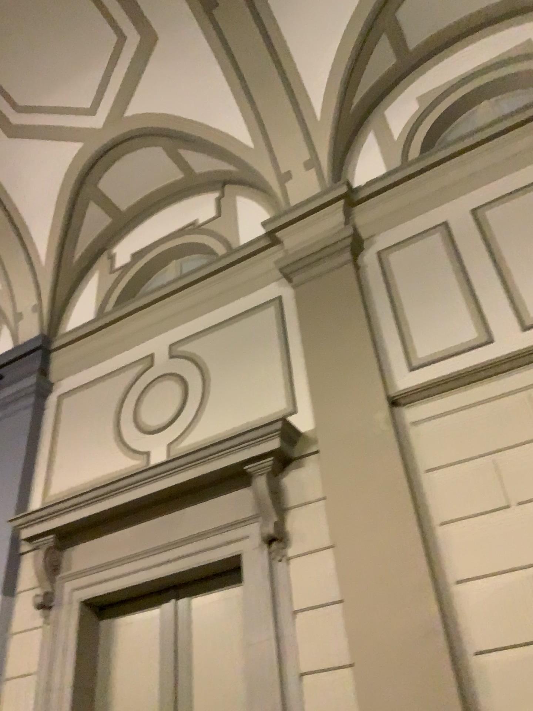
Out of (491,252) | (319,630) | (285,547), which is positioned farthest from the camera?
(491,252)

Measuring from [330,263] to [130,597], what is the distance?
3151 millimetres

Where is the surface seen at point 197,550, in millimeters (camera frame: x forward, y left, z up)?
(4395, 504, -1490)

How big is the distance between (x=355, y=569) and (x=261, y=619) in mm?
902

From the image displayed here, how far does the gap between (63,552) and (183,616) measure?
4.06 ft

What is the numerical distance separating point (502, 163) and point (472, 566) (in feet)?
10.2

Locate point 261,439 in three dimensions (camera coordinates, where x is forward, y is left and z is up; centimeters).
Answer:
(428, 3, -65)

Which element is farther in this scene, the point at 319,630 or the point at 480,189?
the point at 480,189

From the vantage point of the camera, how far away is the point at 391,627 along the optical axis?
330cm

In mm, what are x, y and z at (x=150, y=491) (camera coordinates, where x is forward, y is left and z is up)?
(4609, 895, -1110)

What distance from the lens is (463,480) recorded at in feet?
11.9

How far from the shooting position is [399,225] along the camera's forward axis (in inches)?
196

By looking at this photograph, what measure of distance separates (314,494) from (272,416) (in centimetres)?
63

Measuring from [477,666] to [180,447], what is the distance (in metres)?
2.74

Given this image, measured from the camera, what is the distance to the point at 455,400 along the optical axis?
3920mm

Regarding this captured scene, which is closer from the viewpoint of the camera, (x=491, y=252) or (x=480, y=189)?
(x=491, y=252)

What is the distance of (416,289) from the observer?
4.55m

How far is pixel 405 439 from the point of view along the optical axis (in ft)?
12.9

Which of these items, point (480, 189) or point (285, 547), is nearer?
point (285, 547)

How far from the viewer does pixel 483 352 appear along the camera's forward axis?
13.1 feet

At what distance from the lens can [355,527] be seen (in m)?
3.71

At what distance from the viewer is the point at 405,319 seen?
4.45 meters

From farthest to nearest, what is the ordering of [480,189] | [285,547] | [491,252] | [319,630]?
1. [480,189]
2. [491,252]
3. [285,547]
4. [319,630]
